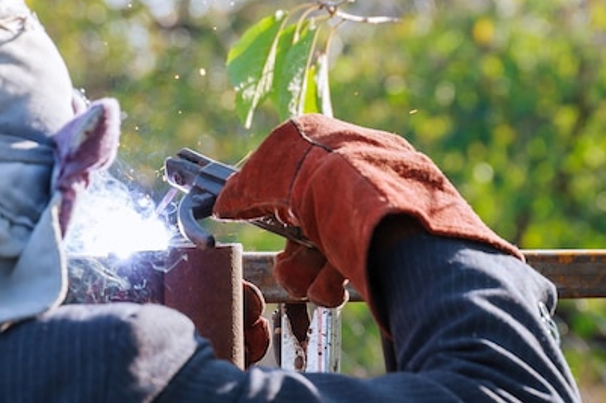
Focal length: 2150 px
width of the red leather welding glove seen at column 343, row 199? Answer in m. Return JSON. Answer: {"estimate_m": 0.14}
width of the rusty metal bar seen at column 209, row 295? Answer in m. Return JSON. Answer: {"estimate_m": 0.06}
Where along the depth axis is the red leather welding glove seen at column 343, row 199, counting from the camera? Answer in m. Return JSON. Answer: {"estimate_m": 1.59}
the depth at the rusty metal bar seen at column 209, row 295? Answer in m. Return JSON. Answer: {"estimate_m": 1.74}
